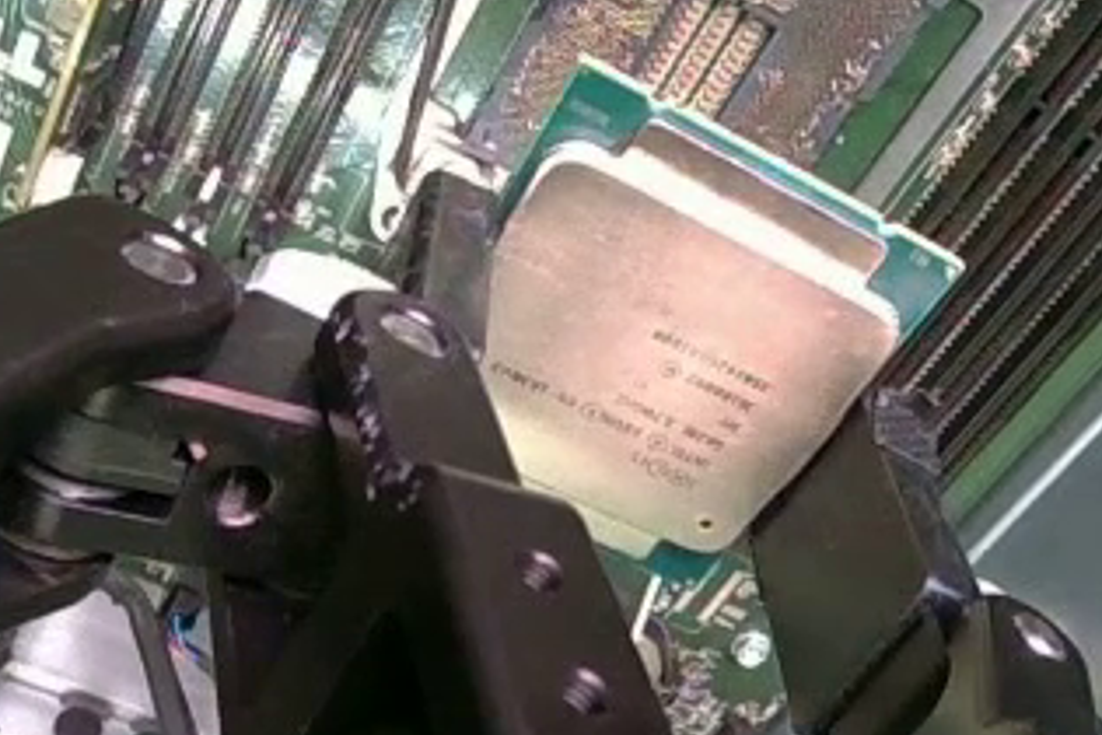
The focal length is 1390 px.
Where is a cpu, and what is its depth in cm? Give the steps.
Position in the image: (687, 341)
Opposite edges: (497, 235), (834, 428)
Size in pixels = sqrt((834 - 497)^2 + (428 - 235)^2) = 388 px
Actual size ≈ 4.2 cm
Distance from the camera = focal length * actual size / size in pixels = 1390 * 4.2 / 388 = 15.0 cm
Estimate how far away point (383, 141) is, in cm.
21.5
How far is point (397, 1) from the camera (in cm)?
20.3
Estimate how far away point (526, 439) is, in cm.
15.3
